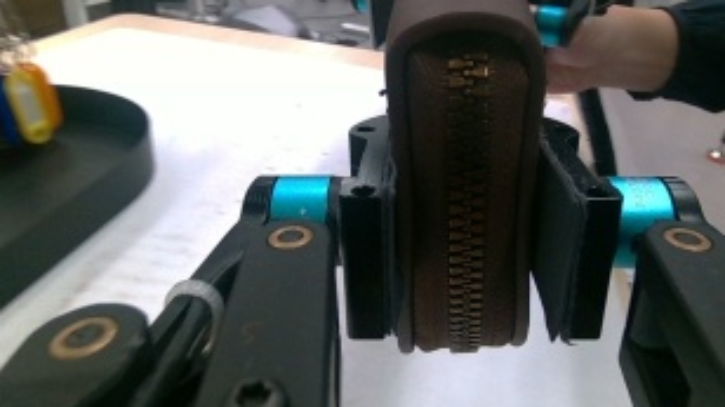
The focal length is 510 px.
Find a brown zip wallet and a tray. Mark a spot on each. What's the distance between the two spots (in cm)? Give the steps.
Brown zip wallet: pixel (464, 48), depth ≈ 8.0 cm
Tray: pixel (12, 205), depth ≈ 28.2 cm
Difference across the image ≈ 23.6 cm
Depth difference = 28.2 - 8.0 = 20.2 cm
Distance = √(difference across the image² + depth difference²) = √(23.6² + 20.2²) = 31.1 cm
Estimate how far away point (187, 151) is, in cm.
35.3
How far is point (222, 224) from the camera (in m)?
0.289
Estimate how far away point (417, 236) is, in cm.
9.2
